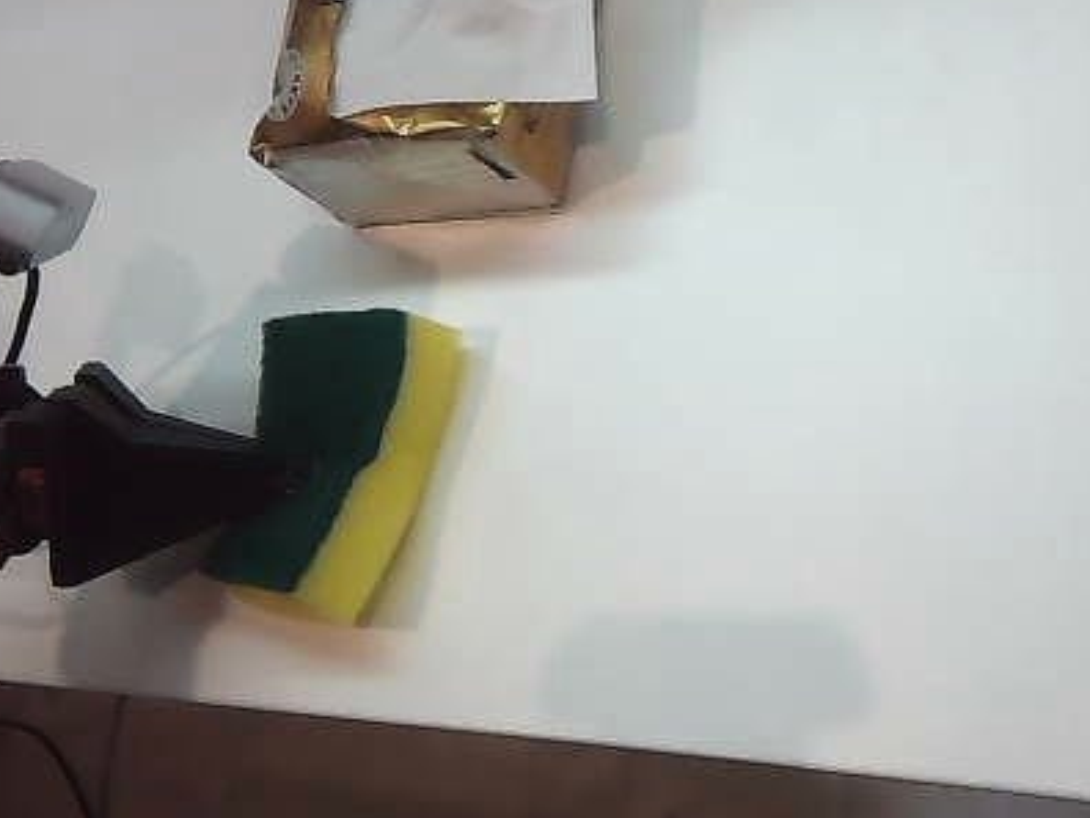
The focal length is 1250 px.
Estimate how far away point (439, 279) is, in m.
0.45
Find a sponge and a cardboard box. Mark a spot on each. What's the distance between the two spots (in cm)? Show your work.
Sponge: pixel (359, 386), depth ≈ 41.5 cm
Cardboard box: pixel (488, 155), depth ≈ 39.8 cm
Offset across the image ≈ 8.6 cm
Depth offset = 41.5 - 39.8 = 1.7 cm
Straight-line distance = √(offset across the image² + depth offset²) = √(8.6² + 1.7²) = 8.8 cm
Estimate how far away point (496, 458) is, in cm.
41.5
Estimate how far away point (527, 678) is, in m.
0.39
